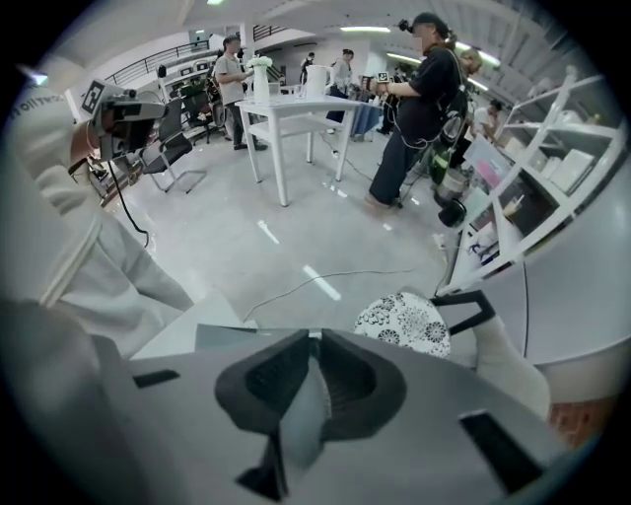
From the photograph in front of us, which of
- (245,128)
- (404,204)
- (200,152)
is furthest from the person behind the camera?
(200,152)

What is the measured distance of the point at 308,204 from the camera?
1.289 m

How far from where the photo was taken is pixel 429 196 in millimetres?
1567

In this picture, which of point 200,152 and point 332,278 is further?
point 200,152

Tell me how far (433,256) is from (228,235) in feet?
5.720

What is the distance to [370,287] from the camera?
95.7 cm

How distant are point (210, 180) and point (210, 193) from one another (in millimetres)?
280

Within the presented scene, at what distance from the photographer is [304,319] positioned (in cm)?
83.9

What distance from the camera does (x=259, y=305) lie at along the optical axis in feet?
2.815

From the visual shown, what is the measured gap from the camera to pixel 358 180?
5.043ft

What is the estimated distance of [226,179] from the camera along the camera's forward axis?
1455 mm

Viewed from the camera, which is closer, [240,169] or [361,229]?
[361,229]

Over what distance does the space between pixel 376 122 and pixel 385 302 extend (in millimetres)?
2786

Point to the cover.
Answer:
(300, 418)

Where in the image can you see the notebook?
(231, 339)

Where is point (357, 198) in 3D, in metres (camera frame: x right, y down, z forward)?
(0.406, -0.550, 1.379)

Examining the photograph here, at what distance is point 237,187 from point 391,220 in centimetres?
157.6

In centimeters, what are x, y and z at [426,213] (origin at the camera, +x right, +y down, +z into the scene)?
(121.3, -45.5, 138.8)

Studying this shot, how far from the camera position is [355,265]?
102.7 cm
